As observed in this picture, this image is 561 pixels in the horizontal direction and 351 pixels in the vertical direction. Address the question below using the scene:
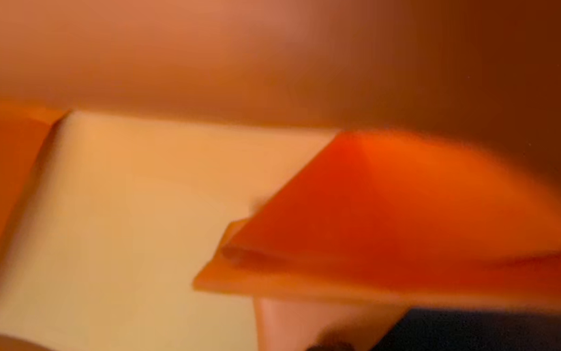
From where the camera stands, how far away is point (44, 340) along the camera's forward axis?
0.146 m

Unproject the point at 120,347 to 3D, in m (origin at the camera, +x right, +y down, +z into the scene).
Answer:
(-0.042, 0.042, 0.134)

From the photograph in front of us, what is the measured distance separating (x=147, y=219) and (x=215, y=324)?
0.032 metres

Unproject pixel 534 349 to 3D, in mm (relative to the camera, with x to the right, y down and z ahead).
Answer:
(48, 30, 87)

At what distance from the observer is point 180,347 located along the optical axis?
0.125 m

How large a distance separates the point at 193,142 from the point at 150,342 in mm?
50

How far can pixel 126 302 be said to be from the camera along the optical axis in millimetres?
133

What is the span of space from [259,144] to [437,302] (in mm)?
51

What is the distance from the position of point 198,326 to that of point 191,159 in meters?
0.039

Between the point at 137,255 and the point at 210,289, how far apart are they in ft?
0.108

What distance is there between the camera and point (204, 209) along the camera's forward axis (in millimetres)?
120

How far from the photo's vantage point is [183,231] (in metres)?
0.123

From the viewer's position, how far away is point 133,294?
131mm

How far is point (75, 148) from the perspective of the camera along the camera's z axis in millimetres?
138

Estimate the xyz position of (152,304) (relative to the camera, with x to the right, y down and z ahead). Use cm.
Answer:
(-3.2, 3.0, 12.8)

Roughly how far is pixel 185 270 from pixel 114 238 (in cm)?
2.5

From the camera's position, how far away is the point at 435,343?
0.095 meters

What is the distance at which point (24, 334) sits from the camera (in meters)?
0.149
